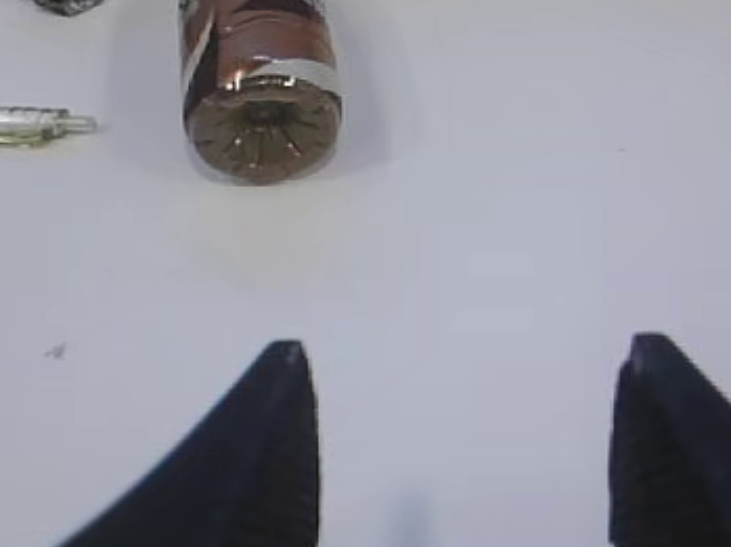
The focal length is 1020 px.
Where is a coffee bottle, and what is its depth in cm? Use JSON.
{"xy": [260, 63], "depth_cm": 36.3}
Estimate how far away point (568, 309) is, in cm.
37.6
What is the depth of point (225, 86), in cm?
36.0
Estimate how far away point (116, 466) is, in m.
0.331
